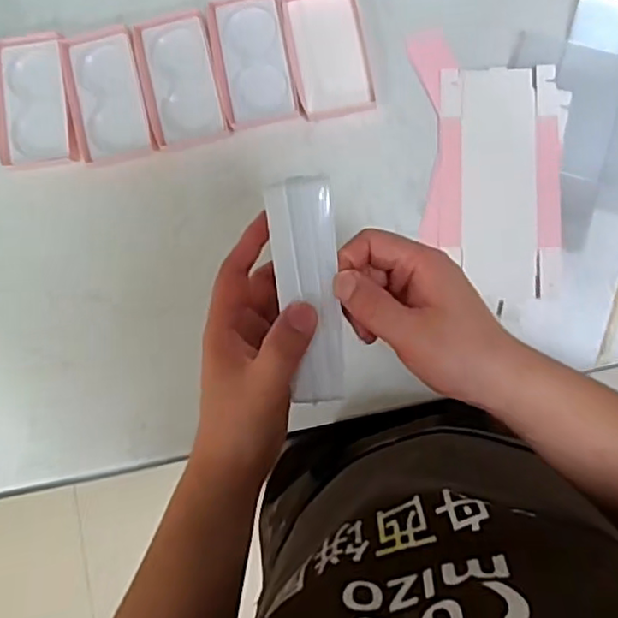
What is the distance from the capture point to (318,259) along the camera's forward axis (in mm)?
369

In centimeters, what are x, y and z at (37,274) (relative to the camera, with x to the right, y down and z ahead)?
(-29.8, -4.5, 71.6)

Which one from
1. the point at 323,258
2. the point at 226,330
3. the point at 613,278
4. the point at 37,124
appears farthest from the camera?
the point at 37,124

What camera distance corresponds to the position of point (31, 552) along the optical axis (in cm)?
187.9

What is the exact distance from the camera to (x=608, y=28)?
1.947ft

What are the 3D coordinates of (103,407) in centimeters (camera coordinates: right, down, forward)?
(-22.3, 10.0, 73.4)

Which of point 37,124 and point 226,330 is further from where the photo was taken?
point 37,124

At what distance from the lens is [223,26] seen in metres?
0.653

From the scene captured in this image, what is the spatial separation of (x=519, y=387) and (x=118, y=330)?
19.32 inches

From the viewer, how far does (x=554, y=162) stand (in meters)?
0.616

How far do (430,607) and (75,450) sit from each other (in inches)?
20.61

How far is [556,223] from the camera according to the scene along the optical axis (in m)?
0.618

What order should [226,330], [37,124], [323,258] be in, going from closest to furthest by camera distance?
1. [323,258]
2. [226,330]
3. [37,124]

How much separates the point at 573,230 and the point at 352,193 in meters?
0.236

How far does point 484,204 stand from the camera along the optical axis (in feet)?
2.088

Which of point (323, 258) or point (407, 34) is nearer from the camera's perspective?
point (323, 258)

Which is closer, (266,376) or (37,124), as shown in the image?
(266,376)

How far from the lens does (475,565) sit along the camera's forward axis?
0.336 metres

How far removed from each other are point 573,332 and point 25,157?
0.615 metres

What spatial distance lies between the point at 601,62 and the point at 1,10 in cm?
69.3

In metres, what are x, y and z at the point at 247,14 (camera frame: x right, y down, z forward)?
(-0.068, -0.327, 0.649)

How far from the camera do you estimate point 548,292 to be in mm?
625

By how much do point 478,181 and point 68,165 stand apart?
44.7 cm
